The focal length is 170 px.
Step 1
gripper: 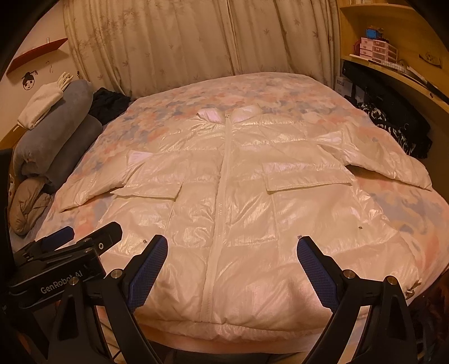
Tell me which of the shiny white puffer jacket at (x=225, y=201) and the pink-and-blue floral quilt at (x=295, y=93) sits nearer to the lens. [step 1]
The shiny white puffer jacket.

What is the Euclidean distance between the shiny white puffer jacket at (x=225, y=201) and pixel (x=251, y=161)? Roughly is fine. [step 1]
Around 15 cm.

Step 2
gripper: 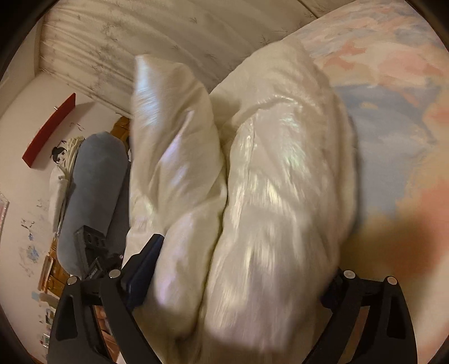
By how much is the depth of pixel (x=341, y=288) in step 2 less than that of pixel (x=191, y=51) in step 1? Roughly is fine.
121 cm.

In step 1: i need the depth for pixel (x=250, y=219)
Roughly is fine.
Around 34 cm.

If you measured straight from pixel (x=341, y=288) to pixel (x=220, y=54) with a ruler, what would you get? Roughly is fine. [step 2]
Around 155 cm.

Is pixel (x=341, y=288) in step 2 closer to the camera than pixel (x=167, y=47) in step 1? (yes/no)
Yes.

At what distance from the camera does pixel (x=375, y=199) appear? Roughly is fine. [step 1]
Around 30 cm.

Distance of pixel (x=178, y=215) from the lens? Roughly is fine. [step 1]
Around 36 cm.

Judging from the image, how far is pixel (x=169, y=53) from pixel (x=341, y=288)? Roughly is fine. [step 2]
Around 170 cm.

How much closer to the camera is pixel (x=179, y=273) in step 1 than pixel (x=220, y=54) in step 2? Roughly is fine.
83 cm.

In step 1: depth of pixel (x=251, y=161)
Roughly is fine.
Around 45 cm.

